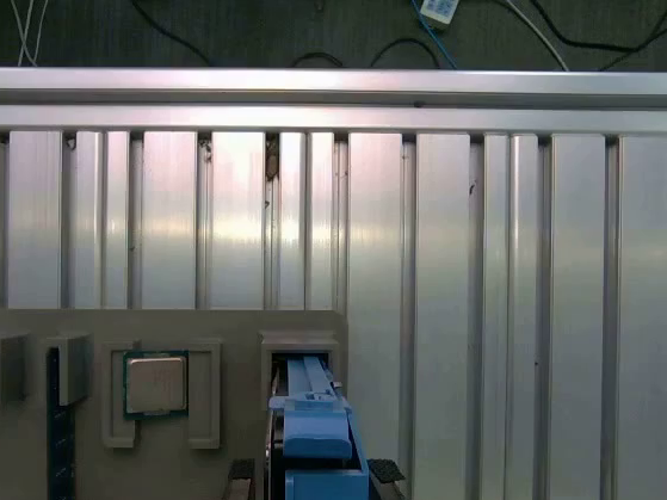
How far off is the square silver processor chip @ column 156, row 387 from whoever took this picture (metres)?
It's roughly 0.260 metres from the lens.

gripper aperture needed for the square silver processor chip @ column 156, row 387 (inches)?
Maybe 1.2 inches.

